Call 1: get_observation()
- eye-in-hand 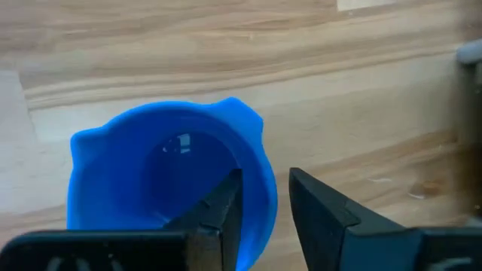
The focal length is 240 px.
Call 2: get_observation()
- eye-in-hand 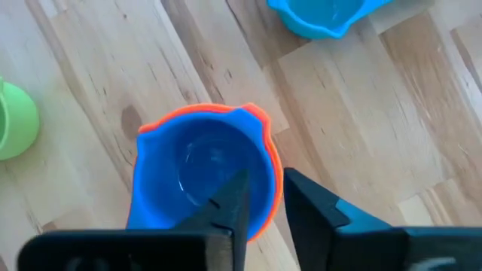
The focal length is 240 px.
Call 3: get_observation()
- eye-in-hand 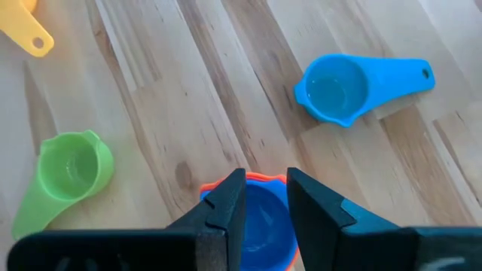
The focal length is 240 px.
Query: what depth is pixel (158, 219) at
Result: Around 249 mm
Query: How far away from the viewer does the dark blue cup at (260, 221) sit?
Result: Around 210 mm
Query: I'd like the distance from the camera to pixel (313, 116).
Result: Around 243 mm
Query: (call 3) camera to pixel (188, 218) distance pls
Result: Around 62 mm
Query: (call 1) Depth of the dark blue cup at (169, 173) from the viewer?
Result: Around 125 mm
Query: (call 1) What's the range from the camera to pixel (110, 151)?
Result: Around 91 mm
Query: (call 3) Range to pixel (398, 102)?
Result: Around 236 mm
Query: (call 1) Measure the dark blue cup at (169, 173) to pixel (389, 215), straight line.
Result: Around 136 mm
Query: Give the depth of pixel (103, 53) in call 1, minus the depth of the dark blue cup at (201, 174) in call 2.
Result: -46 mm
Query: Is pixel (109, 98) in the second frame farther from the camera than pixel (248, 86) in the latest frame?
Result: Nope
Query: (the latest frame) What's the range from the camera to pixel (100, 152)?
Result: Around 231 mm
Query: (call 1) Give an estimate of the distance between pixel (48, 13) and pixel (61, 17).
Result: Around 6 mm
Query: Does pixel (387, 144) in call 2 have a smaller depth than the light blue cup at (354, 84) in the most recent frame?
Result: Yep
